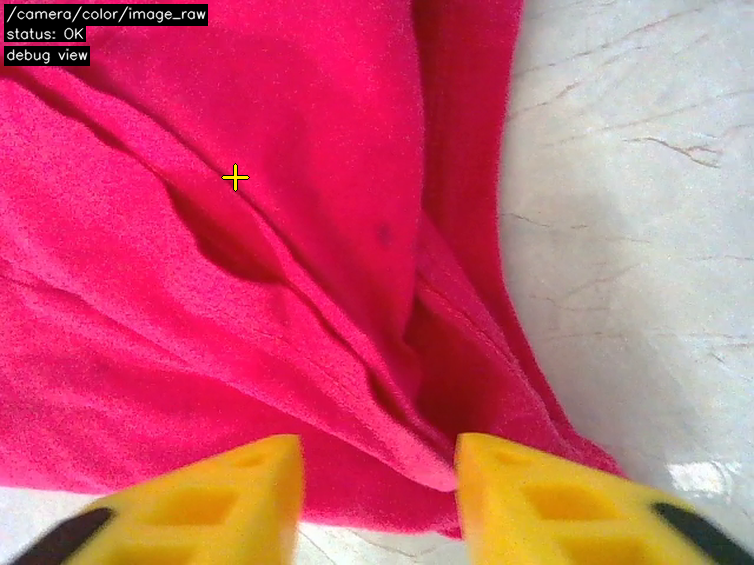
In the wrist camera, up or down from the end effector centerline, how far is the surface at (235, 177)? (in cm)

4 up

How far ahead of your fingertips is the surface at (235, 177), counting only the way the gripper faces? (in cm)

7

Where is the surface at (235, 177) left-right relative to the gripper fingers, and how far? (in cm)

4 to the left

